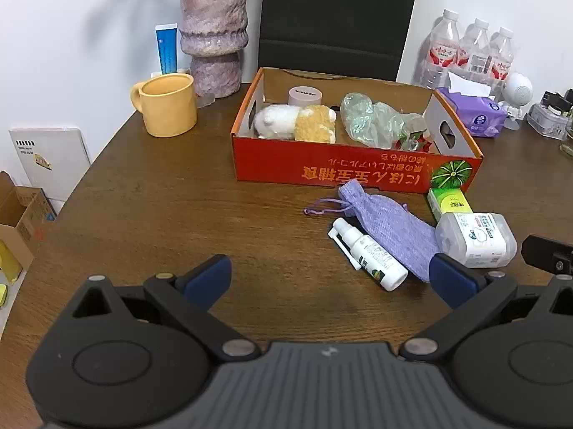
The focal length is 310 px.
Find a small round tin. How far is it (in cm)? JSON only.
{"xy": [305, 95], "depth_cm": 48.9}
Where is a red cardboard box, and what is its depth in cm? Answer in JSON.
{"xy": [334, 171], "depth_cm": 38.5}
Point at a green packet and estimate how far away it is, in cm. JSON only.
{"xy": [448, 202], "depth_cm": 38.2}
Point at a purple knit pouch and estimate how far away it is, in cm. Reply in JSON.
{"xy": [392, 229], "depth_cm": 30.8}
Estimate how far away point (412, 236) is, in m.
0.315
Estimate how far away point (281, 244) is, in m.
0.325
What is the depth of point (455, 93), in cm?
55.6
